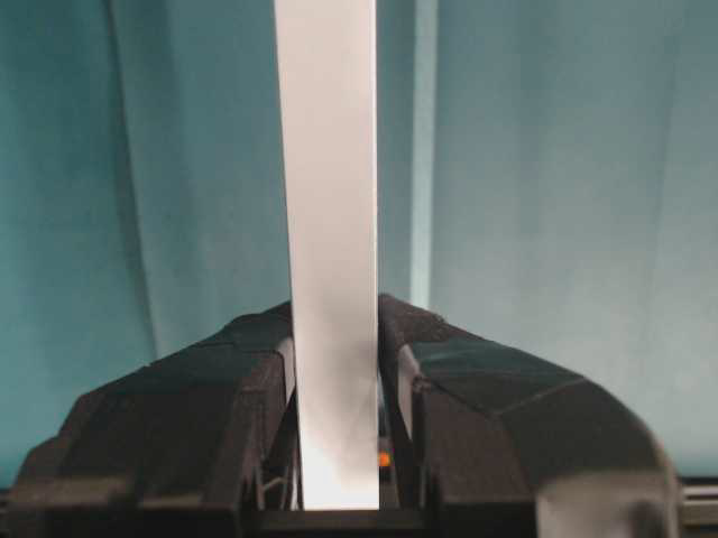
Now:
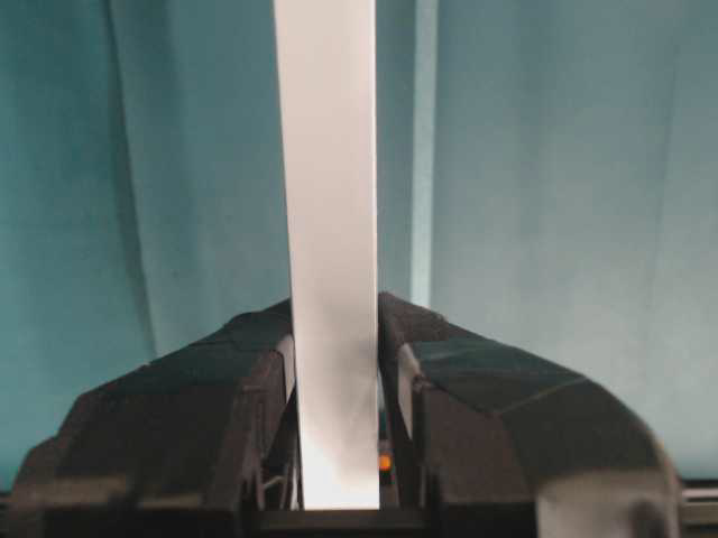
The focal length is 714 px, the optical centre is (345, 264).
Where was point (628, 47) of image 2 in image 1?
[627, 48]
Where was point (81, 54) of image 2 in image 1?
[82, 54]
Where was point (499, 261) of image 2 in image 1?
[498, 261]
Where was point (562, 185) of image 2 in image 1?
[561, 185]
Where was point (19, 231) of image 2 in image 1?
[20, 230]
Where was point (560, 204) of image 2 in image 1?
[559, 204]
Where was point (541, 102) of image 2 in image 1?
[540, 102]
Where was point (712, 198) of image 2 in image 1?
[710, 198]
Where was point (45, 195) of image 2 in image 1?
[45, 194]
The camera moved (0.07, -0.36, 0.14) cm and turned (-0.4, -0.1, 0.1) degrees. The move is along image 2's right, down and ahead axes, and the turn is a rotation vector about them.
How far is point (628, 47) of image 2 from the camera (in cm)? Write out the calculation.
Same point in image 1: (627, 48)
Lens distortion: small
Corrected for the turn = (627, 48) rotated by (0.4, 0.1, -0.1) degrees = (629, 42)
Parallax in y = 42 - 47 = -5 px, too small to triangulate
Depth: about 43.0 cm
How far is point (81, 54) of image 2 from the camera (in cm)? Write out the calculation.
Same point in image 1: (82, 54)
Lens distortion: small
Corrected for the turn = (82, 54) rotated by (0.4, 0.1, -0.1) degrees = (82, 49)
Parallax in y = 49 - 54 = -5 px, too small to triangulate
Depth: about 45.0 cm
